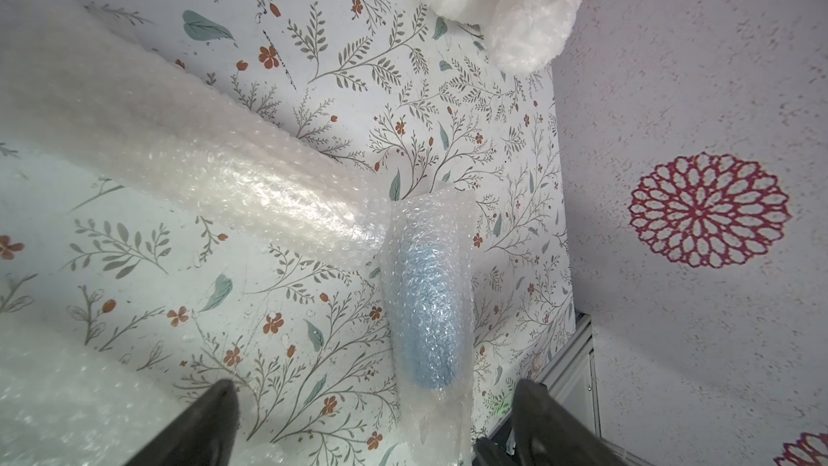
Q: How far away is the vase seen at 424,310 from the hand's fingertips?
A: 21.4 cm
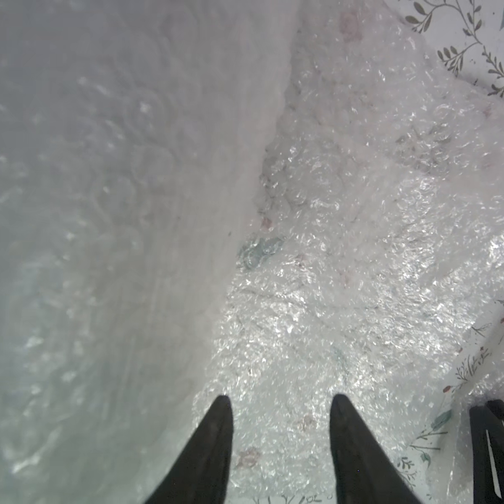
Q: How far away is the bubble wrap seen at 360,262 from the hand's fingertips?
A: 9.9 cm
